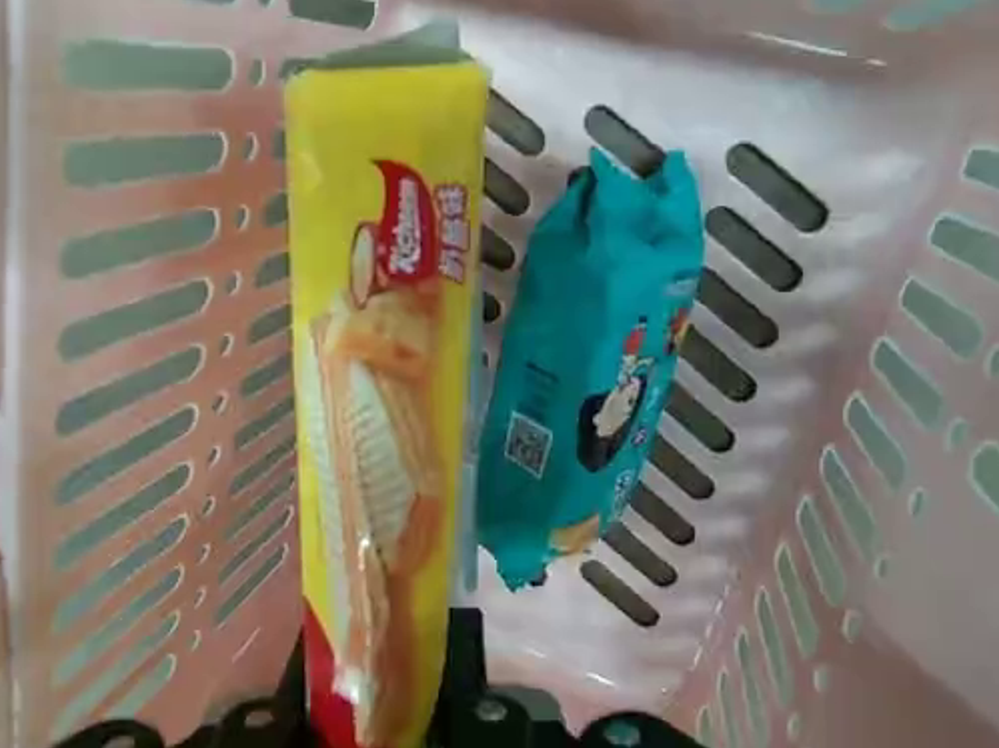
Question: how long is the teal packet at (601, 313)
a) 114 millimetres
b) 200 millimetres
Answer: a) 114 millimetres

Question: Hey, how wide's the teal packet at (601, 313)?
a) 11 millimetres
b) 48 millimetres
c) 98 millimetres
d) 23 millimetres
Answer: b) 48 millimetres

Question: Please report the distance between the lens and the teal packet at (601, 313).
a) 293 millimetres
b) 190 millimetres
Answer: b) 190 millimetres

